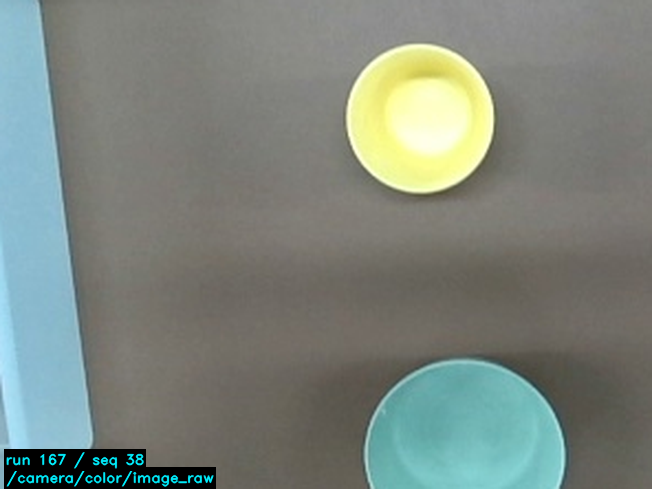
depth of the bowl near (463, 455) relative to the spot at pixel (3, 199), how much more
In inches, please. About 3.0 inches
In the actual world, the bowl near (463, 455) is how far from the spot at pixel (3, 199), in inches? About 12.3 inches
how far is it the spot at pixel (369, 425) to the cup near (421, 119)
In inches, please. About 8.0 inches
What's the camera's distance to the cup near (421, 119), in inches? About 20.0 inches
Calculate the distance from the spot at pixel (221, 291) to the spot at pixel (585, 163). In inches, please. About 9.6 inches
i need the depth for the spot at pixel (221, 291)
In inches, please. About 22.2 inches
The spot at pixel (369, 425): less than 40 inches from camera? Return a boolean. True
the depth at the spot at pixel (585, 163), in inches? About 20.0 inches
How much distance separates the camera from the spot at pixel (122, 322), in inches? About 22.8 inches
